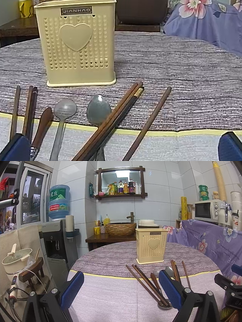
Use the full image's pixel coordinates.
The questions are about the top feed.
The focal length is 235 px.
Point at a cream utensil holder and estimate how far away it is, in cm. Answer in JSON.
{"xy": [78, 46], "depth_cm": 40.8}
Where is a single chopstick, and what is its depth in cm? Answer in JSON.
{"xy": [136, 141], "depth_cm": 28.9}
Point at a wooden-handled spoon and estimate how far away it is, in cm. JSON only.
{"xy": [39, 134], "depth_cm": 29.2}
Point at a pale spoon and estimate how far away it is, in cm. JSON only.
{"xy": [59, 141], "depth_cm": 28.7}
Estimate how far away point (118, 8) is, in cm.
95.3
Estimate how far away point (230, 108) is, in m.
0.337
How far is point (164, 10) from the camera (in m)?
0.951
